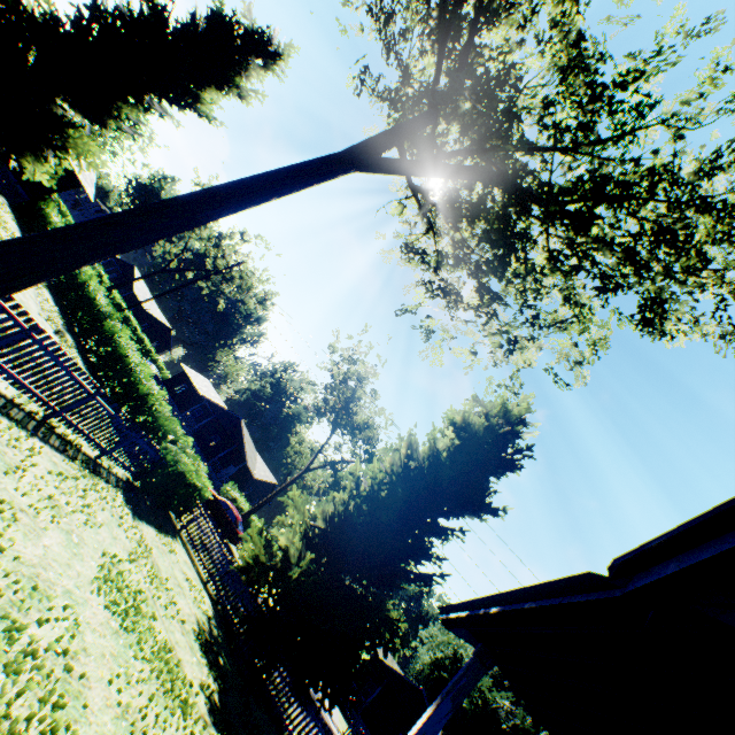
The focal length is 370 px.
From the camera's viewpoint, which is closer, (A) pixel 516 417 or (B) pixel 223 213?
(B) pixel 223 213

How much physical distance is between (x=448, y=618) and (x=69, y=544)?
6.90m

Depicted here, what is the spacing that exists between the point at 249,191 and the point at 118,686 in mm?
8486

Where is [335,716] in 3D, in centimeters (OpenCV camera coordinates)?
(-236, 2602, 2744)

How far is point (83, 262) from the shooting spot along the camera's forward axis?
5570mm

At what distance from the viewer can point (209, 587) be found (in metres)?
14.6

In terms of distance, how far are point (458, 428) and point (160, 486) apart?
40.6 ft

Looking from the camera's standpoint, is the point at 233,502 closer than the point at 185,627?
No

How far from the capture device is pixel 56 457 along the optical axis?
8523mm

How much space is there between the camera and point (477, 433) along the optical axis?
16.5 metres

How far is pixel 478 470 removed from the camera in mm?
16141

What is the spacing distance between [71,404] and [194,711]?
750cm

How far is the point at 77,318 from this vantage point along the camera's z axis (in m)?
20.3

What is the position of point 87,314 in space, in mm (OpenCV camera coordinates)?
(-15397, -2940, 20234)

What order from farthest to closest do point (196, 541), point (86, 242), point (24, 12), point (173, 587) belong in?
point (24, 12)
point (196, 541)
point (173, 587)
point (86, 242)

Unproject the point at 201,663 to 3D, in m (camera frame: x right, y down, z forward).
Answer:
(-4.25, 7.58, 9.42)

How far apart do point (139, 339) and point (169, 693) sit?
60.9m

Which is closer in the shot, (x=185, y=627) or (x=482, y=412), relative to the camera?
(x=185, y=627)

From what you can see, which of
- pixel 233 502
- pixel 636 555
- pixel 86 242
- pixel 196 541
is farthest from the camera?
pixel 233 502

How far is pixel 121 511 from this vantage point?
10352mm

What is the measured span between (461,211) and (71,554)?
10.6 m

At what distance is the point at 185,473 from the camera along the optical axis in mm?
13914

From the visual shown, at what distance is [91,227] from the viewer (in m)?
5.48
